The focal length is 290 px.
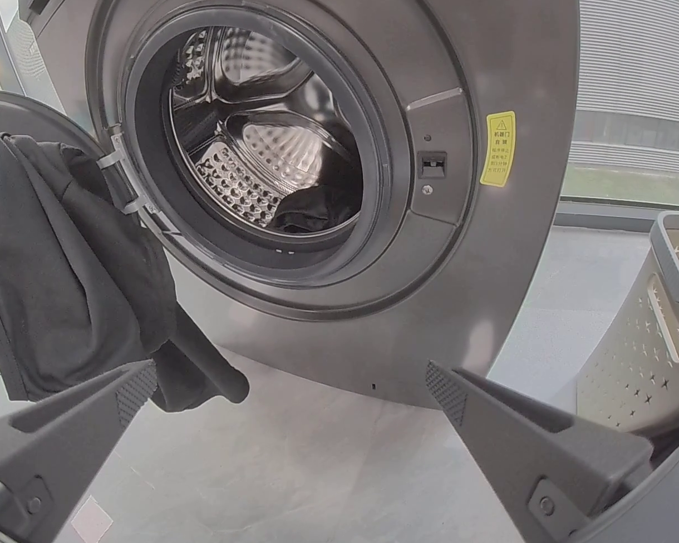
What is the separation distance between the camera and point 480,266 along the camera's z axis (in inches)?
9.96

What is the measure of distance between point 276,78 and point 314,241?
0.323 metres

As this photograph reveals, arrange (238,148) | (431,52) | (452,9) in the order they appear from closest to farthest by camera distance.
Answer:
(452,9) < (431,52) < (238,148)

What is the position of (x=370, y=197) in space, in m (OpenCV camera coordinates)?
(0.028, -0.062, 0.242)

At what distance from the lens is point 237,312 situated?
484 mm

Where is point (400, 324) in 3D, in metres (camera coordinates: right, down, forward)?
(0.073, 0.063, 0.350)

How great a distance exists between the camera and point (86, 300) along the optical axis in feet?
0.487

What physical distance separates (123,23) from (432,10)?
284 mm

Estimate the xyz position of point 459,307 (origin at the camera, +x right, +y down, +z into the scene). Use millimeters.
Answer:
(124, 39, 298)

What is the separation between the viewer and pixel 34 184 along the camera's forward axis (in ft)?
0.384

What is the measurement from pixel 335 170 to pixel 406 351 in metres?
0.364

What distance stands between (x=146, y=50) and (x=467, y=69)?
0.278 metres

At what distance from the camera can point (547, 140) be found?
0.162 meters

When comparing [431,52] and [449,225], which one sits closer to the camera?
[431,52]

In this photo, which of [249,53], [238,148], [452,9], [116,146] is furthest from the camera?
[238,148]

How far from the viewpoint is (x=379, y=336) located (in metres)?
0.382

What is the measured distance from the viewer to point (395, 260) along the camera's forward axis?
0.292 m

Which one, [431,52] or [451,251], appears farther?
[451,251]

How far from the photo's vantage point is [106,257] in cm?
17.6

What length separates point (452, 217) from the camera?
233mm

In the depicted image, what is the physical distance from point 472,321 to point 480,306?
2.7 centimetres

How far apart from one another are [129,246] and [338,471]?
1.569ft
